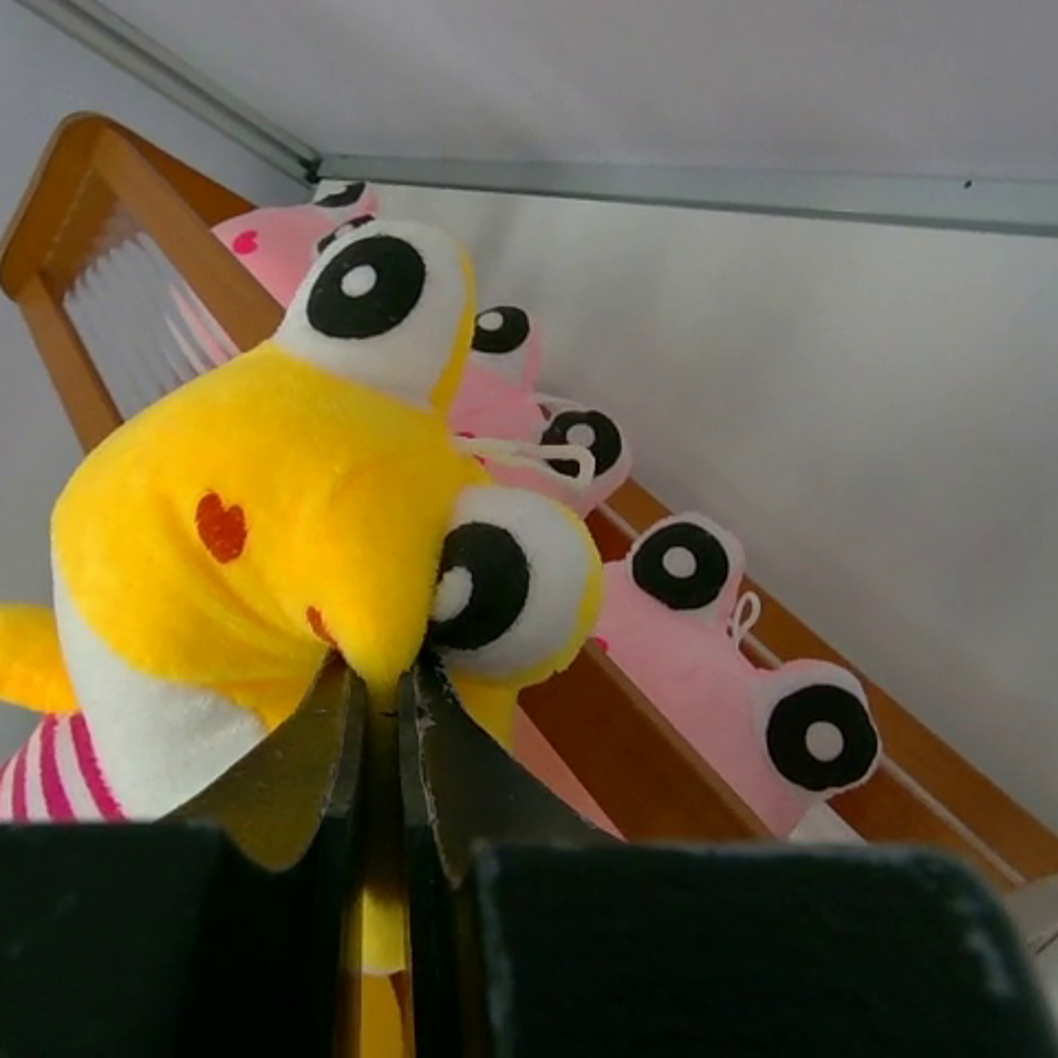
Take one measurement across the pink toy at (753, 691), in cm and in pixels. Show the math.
Physical size: about 9.0 cm
Opposite edges: (631, 550), (839, 789)
Size in pixels = sqrt((839 - 631)^2 + (789 - 550)^2) = 317 px
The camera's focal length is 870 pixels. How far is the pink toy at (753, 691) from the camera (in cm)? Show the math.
Distance = focal length * physical size / size in pixels = 870 * 9.0 / 317 = 24.7 cm
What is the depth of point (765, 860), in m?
0.034
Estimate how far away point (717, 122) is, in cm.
47.3
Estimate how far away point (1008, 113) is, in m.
0.363
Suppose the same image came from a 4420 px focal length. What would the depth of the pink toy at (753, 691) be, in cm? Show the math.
Distance = focal length * physical size / size in pixels = 4420 * 9.0 / 317 = 125.5 cm
